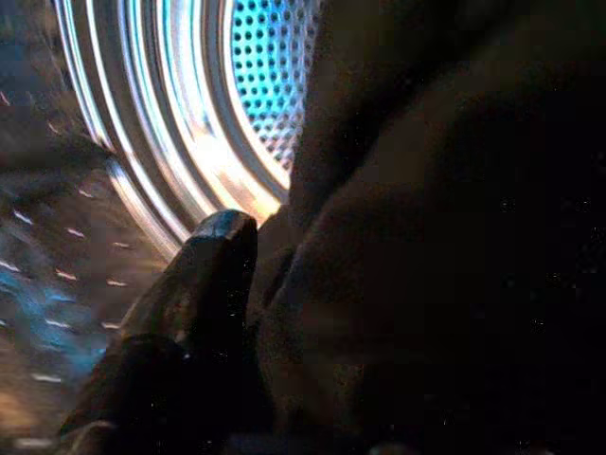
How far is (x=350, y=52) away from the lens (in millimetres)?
66

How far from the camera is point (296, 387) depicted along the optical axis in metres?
0.069

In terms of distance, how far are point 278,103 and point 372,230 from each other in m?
0.387

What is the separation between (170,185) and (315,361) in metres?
0.405

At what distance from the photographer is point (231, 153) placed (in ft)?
1.437

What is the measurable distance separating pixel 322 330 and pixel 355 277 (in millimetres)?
11

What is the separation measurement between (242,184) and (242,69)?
0.126 m

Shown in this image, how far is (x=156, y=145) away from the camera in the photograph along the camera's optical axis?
0.427 metres

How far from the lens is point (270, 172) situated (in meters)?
0.443

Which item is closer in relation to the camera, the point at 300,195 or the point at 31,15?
the point at 300,195

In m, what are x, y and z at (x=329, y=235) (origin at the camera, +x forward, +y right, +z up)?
(0.071, 0.005, -0.002)

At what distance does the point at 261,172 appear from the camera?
1.458 ft

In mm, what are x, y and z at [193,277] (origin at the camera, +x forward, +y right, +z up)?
(70, -20, -10)

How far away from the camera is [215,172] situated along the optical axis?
0.440 metres

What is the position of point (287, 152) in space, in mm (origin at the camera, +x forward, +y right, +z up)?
(436, -18, 81)

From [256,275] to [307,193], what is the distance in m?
0.026

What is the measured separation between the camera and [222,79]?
1.377ft

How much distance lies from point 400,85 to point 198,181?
15.71 inches

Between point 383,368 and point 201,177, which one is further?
point 201,177

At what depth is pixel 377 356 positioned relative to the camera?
0.218 feet

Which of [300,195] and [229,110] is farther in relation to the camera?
[229,110]
